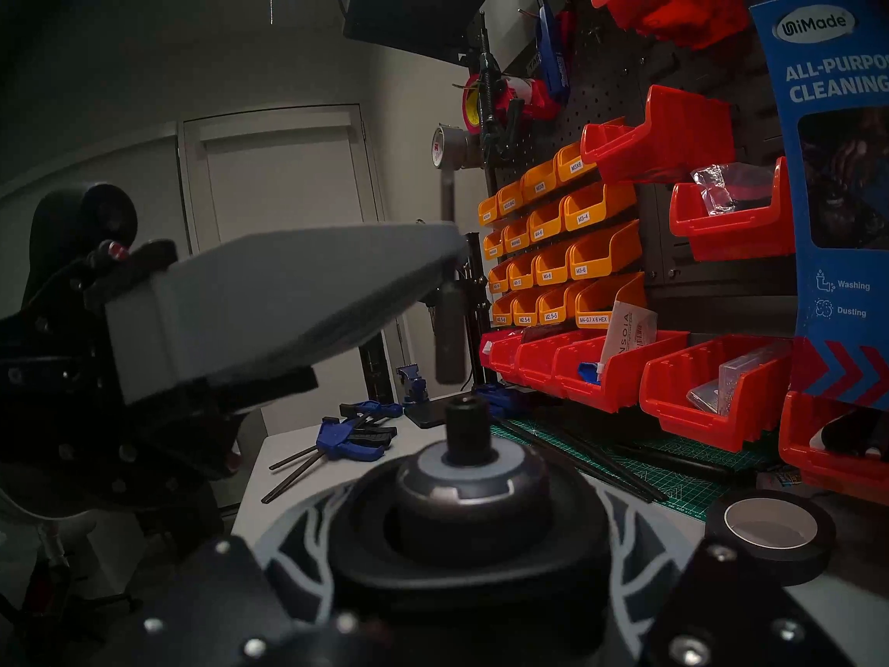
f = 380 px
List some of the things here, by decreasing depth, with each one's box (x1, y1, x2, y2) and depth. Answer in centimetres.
- orange storage bin: [488, 259, 511, 294]; 82.0 cm
- orange storage bin: [483, 230, 505, 260]; 81.6 cm
- orange storage bin: [507, 252, 535, 291]; 76.5 cm
- orange storage bin: [502, 218, 529, 253]; 75.3 cm
- orange storage bin: [496, 180, 524, 217]; 71.3 cm
- orange storage bin: [537, 282, 592, 325]; 70.0 cm
- orange storage bin: [527, 201, 564, 243]; 66.1 cm
- orange storage bin: [520, 158, 557, 204]; 60.7 cm
- orange storage bin: [575, 272, 646, 328]; 60.6 cm
- orange storage bin: [567, 219, 642, 280]; 59.5 cm
- red storage bin: [517, 330, 605, 398]; 59.3 cm
- orange storage bin: [562, 182, 636, 231]; 57.3 cm
- red storage bin: [554, 331, 689, 413]; 43.6 cm
- green cutting mat: [492, 419, 777, 521]; 38.8 cm
- red storage bin: [581, 85, 735, 183]; 33.1 cm
- clear plastic bag: [691, 163, 775, 216]; 29.8 cm
- red storage bin: [639, 335, 791, 452]; 29.5 cm
- black tape roll: [705, 490, 836, 586]; 26.9 cm
- red storage bin: [669, 157, 795, 261]; 24.9 cm

